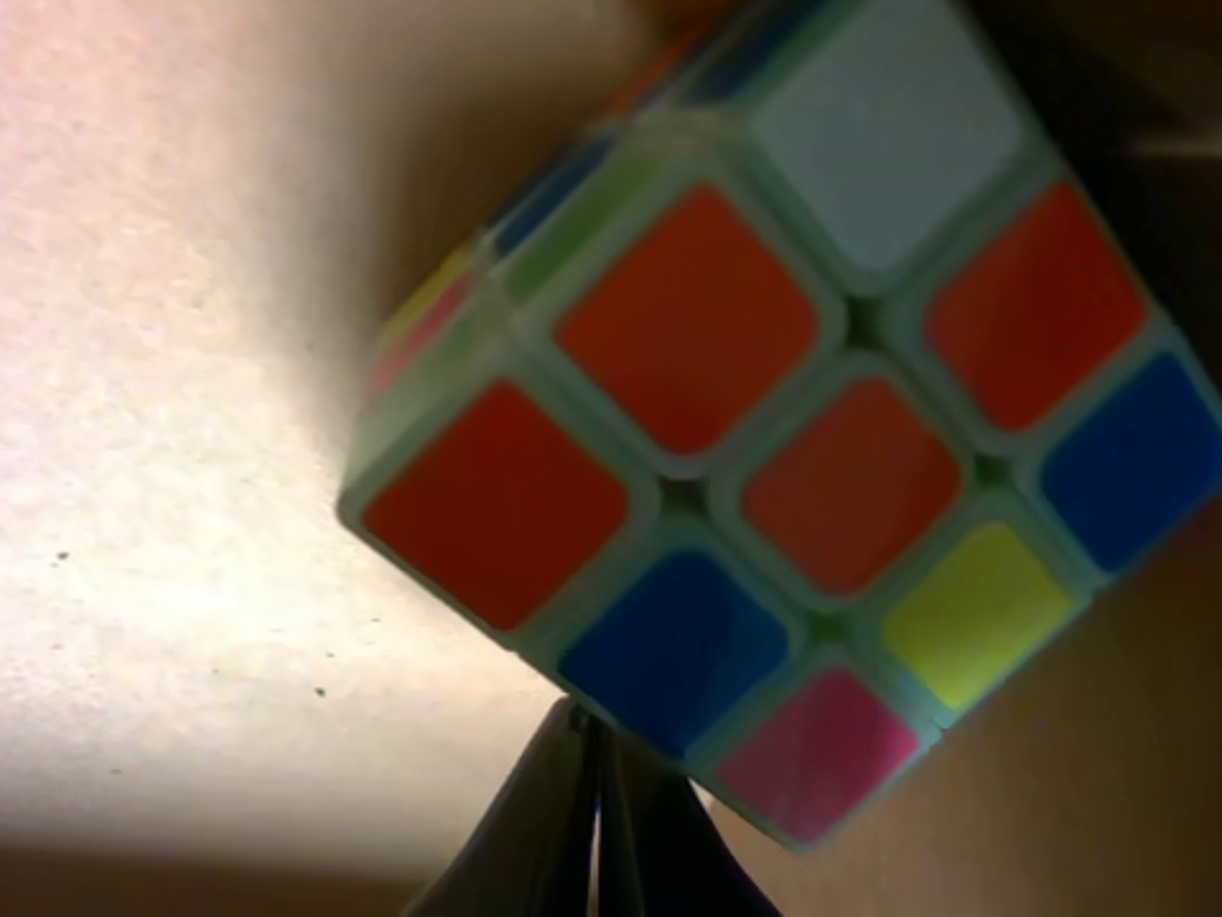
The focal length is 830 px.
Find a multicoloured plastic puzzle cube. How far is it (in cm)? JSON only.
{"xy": [793, 421], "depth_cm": 6.6}
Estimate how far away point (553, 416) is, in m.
0.065
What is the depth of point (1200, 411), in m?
0.068
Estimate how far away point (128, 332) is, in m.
0.104
